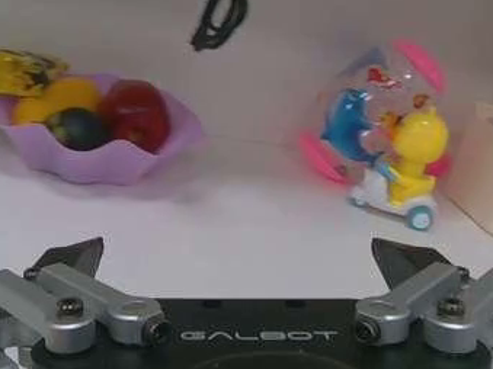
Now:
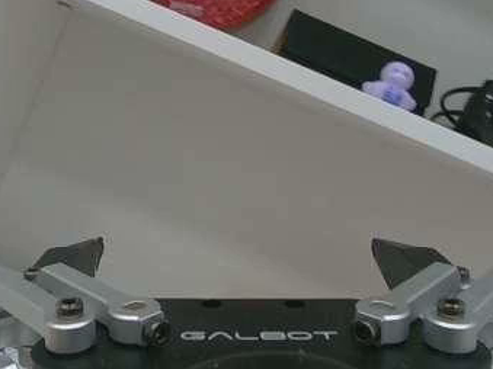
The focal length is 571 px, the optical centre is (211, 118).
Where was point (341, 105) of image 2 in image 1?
out of view
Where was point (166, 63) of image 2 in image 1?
out of view
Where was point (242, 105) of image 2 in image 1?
out of view
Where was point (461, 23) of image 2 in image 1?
out of view
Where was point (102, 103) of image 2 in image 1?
out of view
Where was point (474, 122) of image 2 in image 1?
out of view
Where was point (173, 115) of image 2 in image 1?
out of view
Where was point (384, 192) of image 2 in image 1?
out of view
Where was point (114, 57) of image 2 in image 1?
out of view
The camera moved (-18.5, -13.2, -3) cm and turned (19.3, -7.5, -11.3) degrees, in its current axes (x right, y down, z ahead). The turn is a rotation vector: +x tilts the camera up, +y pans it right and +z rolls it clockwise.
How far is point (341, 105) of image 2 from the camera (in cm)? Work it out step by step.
In image 1: out of view, so can't triangulate
Depth ≈ 44.5 cm
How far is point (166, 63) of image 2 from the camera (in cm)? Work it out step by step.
In image 1: out of view, so can't triangulate
Depth ≈ 67.3 cm
